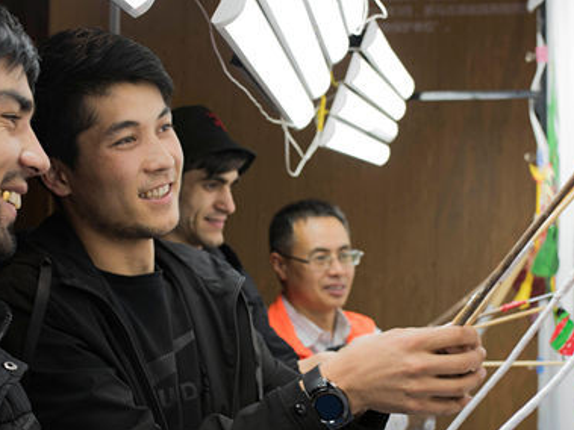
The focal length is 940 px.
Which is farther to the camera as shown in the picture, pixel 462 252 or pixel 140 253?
pixel 462 252

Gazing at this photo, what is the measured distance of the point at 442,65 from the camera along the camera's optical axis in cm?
408

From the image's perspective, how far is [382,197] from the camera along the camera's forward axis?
4118mm

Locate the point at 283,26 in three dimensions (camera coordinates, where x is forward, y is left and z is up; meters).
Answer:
(1.72, 0.01, 0.33)

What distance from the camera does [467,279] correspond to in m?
4.04

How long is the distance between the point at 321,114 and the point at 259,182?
1165 millimetres

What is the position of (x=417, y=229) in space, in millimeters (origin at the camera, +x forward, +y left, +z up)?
(4094, -558, -64)

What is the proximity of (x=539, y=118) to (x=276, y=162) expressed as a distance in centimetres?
117

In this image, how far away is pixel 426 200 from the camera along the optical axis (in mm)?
4086

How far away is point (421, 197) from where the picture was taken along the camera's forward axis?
4.09 metres

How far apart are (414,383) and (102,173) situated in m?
0.54

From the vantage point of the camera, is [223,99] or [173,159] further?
[223,99]

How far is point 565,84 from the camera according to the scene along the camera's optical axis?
2400 millimetres

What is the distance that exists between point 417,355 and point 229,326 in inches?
16.8

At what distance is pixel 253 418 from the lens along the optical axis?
1147mm

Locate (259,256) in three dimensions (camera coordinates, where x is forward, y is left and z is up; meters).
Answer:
(4.22, 0.12, -0.19)

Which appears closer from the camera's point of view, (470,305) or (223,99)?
(470,305)

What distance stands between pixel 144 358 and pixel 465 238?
292 cm

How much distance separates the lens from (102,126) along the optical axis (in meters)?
1.35

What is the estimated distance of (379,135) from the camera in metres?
3.54

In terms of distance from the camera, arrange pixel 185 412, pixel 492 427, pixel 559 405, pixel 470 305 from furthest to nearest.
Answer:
1. pixel 492 427
2. pixel 559 405
3. pixel 185 412
4. pixel 470 305

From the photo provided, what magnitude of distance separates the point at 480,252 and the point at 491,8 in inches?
39.7

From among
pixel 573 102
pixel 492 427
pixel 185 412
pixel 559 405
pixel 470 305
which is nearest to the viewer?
pixel 470 305
